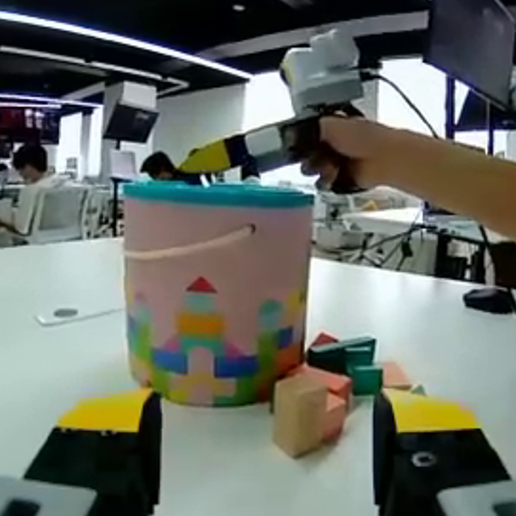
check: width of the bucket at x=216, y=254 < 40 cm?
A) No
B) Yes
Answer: B) Yes
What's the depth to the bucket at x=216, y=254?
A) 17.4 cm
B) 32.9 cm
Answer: B) 32.9 cm
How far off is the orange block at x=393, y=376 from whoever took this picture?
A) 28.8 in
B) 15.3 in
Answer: B) 15.3 in
